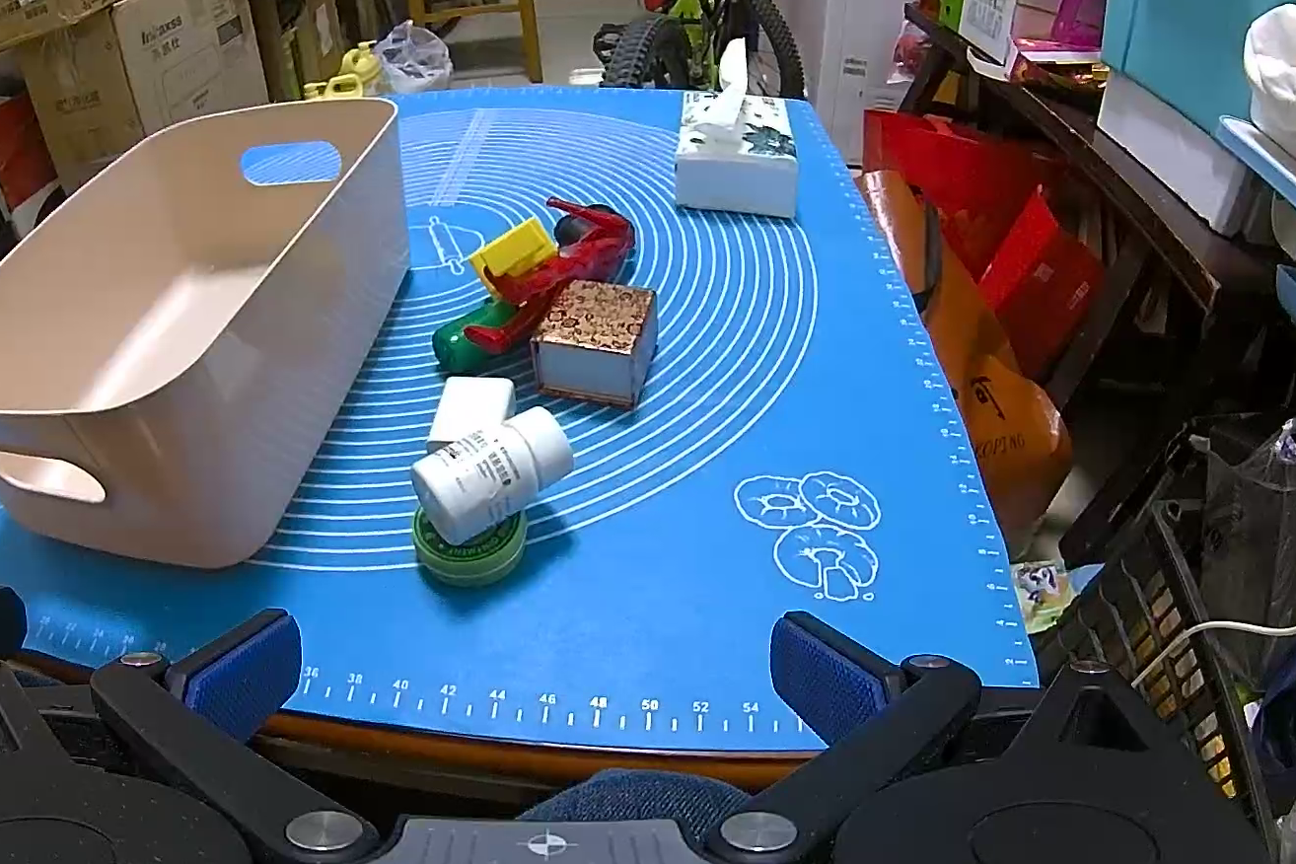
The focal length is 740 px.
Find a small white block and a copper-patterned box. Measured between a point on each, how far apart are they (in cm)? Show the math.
Small white block: at (471, 402), depth ≈ 35.3 cm
Copper-patterned box: at (592, 349), depth ≈ 35.6 cm
Difference in the image plane ≈ 6.3 cm
Depth difference = 35.6 − 35.3 = 0.3 cm
Total distance = √(difference in the image plane² + depth difference²) = √(6.3² + 0.3²) = 6.3 cm
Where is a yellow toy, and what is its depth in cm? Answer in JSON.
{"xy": [521, 247], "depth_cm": 34.3}
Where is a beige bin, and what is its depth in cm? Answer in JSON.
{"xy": [154, 402], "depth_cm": 23.1}
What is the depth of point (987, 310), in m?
0.76
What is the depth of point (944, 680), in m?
0.08
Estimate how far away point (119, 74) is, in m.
0.87
